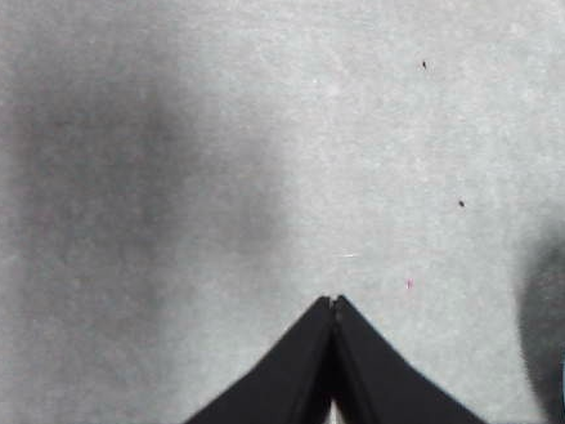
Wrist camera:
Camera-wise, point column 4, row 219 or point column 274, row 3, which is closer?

point column 4, row 219

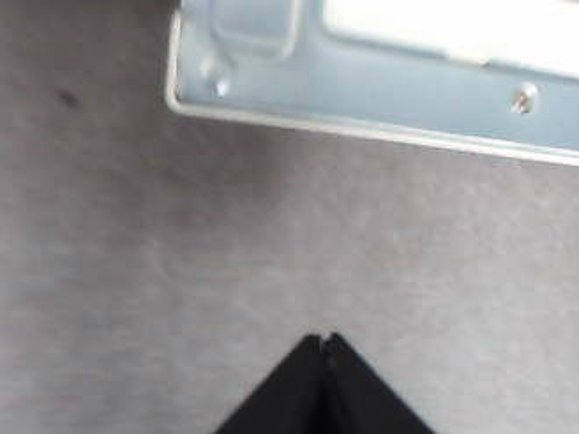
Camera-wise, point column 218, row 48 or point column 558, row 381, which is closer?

point column 218, row 48

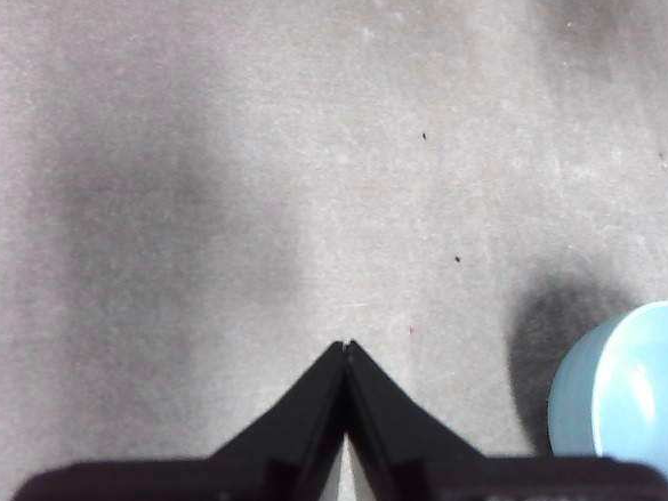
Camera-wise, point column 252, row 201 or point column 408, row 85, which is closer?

point column 252, row 201

